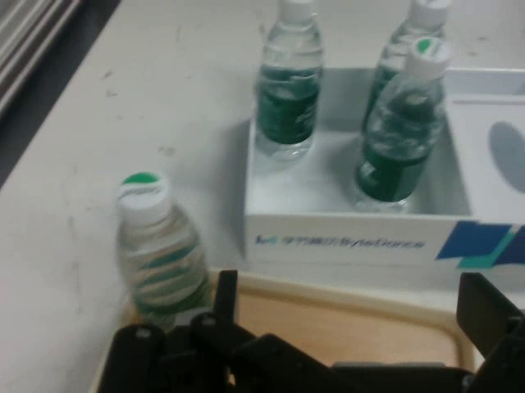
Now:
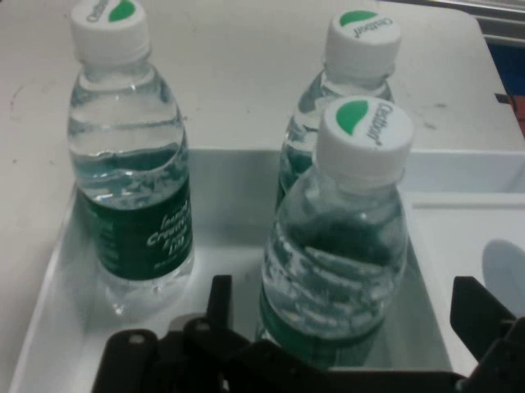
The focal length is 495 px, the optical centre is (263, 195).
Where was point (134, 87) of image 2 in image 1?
[303, 31]
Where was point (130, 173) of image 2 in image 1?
[294, 80]
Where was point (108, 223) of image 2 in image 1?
[278, 108]
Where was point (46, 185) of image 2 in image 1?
[211, 93]
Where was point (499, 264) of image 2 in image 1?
[501, 135]
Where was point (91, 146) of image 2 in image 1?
[276, 62]
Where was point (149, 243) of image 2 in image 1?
[297, 121]
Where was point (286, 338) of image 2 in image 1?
[379, 164]
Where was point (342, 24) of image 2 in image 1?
out of view
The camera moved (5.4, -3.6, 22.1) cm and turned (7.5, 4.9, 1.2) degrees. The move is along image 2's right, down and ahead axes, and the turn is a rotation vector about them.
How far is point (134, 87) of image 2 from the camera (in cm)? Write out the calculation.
In image 1: (303, 31)
Lens distortion: small
Corrected for the turn = (303, 31) rotated by (-7.5, -4.9, -1.2) degrees = (257, 100)
Disparity in x = 257 - 134 = 123 px
Pixels from centre = 257 - 263 = -6 px
Depth = (focal length * move right - pixels from centre * move ahead) / disparity = (495 * 5.4 - (-6) * 22.1) / 123 = (2673 - (-132.6)) / 123 = 2805.6 / 123 = 22.8 cm
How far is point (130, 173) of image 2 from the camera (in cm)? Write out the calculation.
In image 1: (294, 80)
Lens distortion: small
Corrected for the turn = (294, 80) rotated by (-7.5, -4.9, -1.2) degrees = (250, 147)
Disparity in x = 250 - 130 = 120 px
Pixels from centre = 250 - 263 = -13 px
Depth = (focal length * move right - pixels from centre * move ahead) / disparity = (495 * 5.4 - (-13) * 22.1) / 120 = (2673 - (-287.3)) / 120 = 2960.3 / 120 = 24.7 cm
